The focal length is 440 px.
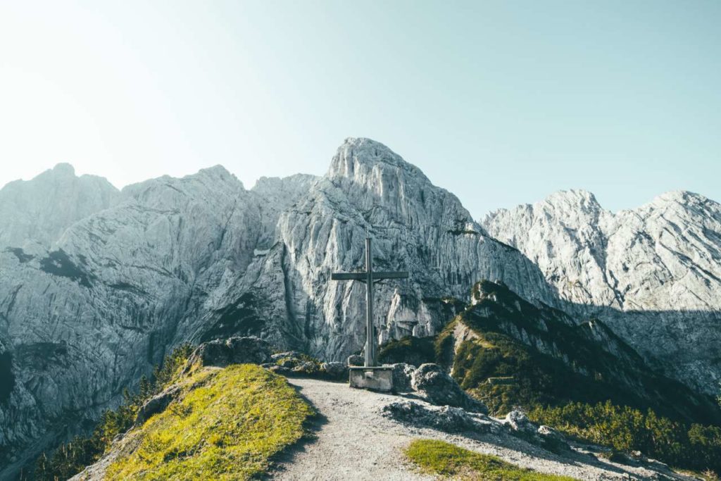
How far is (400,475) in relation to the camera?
21156mm

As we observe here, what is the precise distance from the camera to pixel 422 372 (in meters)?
45.5

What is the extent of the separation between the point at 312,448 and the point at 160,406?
94.0 feet

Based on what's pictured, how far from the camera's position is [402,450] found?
80.6 ft

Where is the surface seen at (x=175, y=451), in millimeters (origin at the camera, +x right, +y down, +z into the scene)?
(-10941, 12462, 25828)

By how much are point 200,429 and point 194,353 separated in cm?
3573

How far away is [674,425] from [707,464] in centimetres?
1325

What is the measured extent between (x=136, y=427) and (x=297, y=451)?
3034 centimetres

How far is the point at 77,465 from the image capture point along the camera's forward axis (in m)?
57.7

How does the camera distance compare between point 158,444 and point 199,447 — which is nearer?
point 199,447

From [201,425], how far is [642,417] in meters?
76.7

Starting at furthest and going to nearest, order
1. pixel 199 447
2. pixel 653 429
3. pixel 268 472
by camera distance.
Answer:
pixel 653 429
pixel 199 447
pixel 268 472

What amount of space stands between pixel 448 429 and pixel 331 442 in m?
9.42

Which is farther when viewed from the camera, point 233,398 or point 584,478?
point 233,398

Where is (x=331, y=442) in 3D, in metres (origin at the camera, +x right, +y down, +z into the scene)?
(-1.66, 11.78, 25.44)

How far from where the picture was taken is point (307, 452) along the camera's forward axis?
76.9ft

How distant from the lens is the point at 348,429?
1117 inches

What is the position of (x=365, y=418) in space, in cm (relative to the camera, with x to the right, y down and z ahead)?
(38, 1269, 3109)

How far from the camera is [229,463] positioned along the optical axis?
21.4 meters

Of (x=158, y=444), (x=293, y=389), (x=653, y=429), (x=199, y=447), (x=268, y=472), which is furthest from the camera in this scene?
(x=653, y=429)

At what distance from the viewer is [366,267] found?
46.7m

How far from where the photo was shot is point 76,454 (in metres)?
64.6
